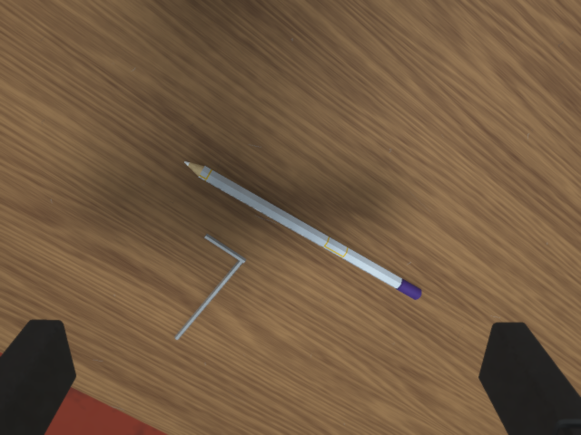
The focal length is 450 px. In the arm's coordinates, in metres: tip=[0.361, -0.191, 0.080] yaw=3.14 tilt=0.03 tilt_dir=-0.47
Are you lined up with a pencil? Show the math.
Pencil: pixel (304, 229)
Where the gripper would land: (287, 179)
Offset right in the picture ≈ 0.010 m
Offset up in the picture ≈ -0.025 m
Picture right, in the arm's axes = (cos(yaw), sin(yaw)) = (cos(3.14), sin(3.14)) = (-1.000, 0.002)
Picture up, in the arm's axes = (-sin(yaw), cos(yaw)) = (-0.002, -1.000)
Move = offset right × picture right + offset up × picture up = 0.010 × (-1.000, 0.002) + (-0.025) × (-0.002, -1.000) = (-0.010, 0.025) m
Target = tip + move = (0.361, -0.191) + (-0.010, 0.025) = (0.351, -0.166) m
Distance to move = √((-0.010)² + 0.025²) = 0.027 m
Lined up (within 0.02 m)? 0.027 ≥ 0.02, so no
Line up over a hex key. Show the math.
Hex key: pixel (217, 287)
Where the gripper would land: (287, 179)
Offset right in the picture ≈ -0.038 m
Offset up in the picture ≈ -0.065 m
Picture right, in the arm's axes = (cos(yaw), sin(yaw)) = (cos(3.14), sin(3.14)) = (-1.000, 0.002)
Picture up, in the arm's axes = (-sin(yaw), cos(yaw)) = (-0.002, -1.000)
Move = offset right × picture right + offset up × picture up = -0.038 × (-1.000, 0.002) + (-0.065) × (-0.002, -1.000) = (0.038, 0.065) m
Target = tip + move = (0.361, -0.191) + (0.038, 0.065) = (0.399, -0.126) m
Distance to move = √(0.038² + 0.065²) = 0.075 m
Lined up to begin with (within 0.02 m)? 0.075 ≥ 0.02, so no
